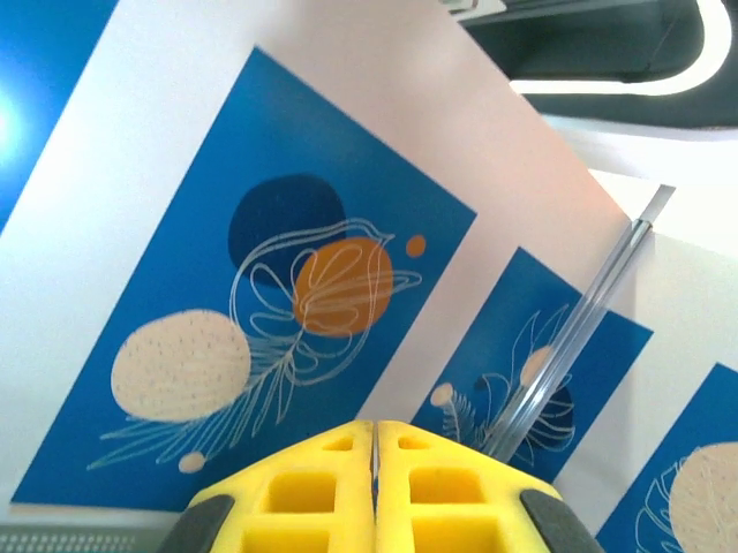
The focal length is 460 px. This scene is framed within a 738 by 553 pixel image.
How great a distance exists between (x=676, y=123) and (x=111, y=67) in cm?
293.7

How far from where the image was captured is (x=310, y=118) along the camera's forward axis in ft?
1.805

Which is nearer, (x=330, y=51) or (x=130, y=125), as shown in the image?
(x=130, y=125)

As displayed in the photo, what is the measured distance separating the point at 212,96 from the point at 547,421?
0.868m

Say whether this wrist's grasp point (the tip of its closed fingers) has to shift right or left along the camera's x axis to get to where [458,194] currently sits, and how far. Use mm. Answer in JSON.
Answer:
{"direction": "right", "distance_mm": 135}

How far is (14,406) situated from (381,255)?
19.06 inches

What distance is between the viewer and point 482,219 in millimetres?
742

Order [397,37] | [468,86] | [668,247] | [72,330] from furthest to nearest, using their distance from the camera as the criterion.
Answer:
[668,247]
[468,86]
[397,37]
[72,330]

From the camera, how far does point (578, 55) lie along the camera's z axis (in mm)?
2676

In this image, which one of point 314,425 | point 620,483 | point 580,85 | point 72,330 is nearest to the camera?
point 72,330

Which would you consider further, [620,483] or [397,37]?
[620,483]

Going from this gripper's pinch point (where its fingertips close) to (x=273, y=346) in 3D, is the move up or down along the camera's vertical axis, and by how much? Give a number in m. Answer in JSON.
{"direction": "down", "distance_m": 0.065}

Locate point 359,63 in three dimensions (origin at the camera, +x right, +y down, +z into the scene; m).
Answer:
(-0.013, -0.261, 0.555)

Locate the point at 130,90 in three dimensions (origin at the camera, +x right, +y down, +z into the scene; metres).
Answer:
(-0.241, -0.187, 0.454)

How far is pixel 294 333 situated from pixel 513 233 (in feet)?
1.362

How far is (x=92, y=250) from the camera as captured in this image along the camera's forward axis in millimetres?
489

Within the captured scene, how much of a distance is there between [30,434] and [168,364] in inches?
6.59

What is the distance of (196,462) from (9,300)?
33.1 centimetres

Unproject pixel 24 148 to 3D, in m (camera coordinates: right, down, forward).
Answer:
(-0.330, -0.122, 0.429)

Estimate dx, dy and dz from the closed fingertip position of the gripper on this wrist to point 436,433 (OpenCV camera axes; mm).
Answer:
(130, 276, 797)

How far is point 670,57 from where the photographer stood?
2254 mm

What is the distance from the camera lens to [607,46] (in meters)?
2.539

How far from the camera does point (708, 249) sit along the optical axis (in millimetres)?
838

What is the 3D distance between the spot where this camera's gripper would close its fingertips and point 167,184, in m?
0.486

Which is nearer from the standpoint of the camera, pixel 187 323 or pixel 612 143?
pixel 187 323

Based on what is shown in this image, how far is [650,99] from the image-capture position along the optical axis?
8.238ft

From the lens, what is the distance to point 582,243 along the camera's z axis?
89.0 cm
